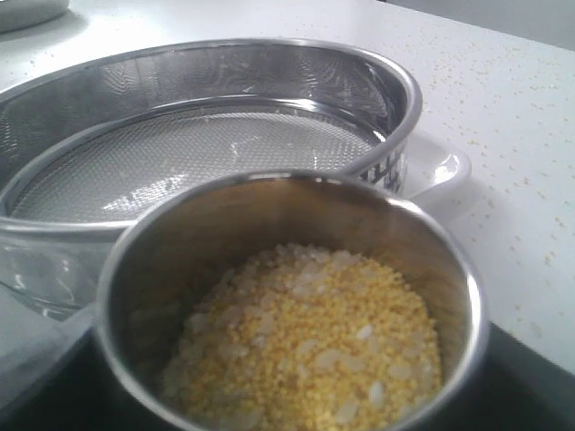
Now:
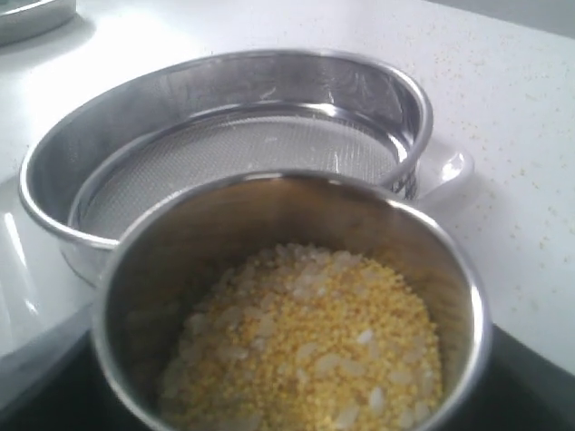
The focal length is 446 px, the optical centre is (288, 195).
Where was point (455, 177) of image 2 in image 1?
[449, 180]
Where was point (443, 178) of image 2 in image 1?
[435, 181]
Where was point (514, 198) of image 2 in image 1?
[516, 208]
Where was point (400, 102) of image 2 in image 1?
[388, 94]
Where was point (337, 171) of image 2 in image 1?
[315, 169]
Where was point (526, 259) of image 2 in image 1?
[528, 276]
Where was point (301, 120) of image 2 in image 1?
[282, 116]
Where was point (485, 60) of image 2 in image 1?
[488, 69]
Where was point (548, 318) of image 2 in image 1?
[553, 349]
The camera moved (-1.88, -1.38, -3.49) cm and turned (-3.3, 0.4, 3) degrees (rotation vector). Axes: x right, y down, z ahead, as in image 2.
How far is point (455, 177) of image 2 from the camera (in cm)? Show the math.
In image 1: (449, 180)
Lens distortion: small
Without the rotation = (449, 180) rotated by (3.3, -0.4, -3) degrees = (444, 146)
Shift in y = 146 - 177 = -31 px
Pixels from centre = 146 - 195 = -49 px
Depth = (focal length * move down - pixels from centre * move ahead) / shift = (446 * (-1.38) - (-49) * (-3.49)) / (-31) = (-615.48 - 171.01) / (-31) = -786.49 / (-31) = 25.4 cm
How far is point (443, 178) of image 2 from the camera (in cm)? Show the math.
In image 1: (435, 181)
Lens distortion: small
Without the rotation = (435, 181) rotated by (3.3, -0.4, -3) degrees = (431, 148)
Shift in y = 148 - 178 = -30 px
Pixels from centre = 148 - 195 = -47 px
Depth = (focal length * move down - pixels from centre * move ahead) / shift = (446 * (-1.38) - (-47) * (-3.49)) / (-30) = (-615.48 - 164.03) / (-30) = -779.51 / (-30) = 26.0 cm
